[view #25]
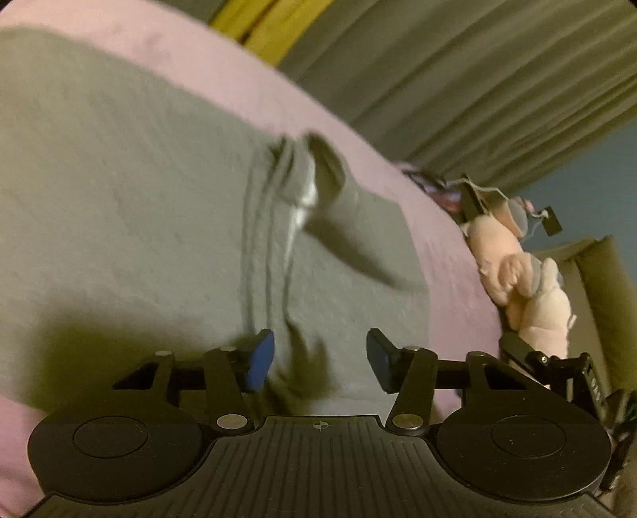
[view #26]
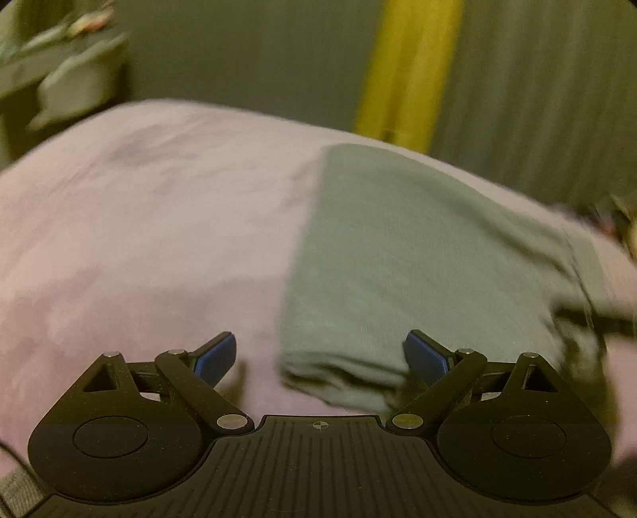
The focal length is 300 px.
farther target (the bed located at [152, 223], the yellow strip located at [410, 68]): yellow strip
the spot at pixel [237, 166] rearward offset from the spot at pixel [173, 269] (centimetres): 15
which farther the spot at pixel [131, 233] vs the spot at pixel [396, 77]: spot at pixel [396, 77]
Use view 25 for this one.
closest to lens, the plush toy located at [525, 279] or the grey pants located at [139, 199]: grey pants
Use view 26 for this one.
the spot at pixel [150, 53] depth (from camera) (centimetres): 108
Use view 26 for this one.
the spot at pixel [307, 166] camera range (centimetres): 41
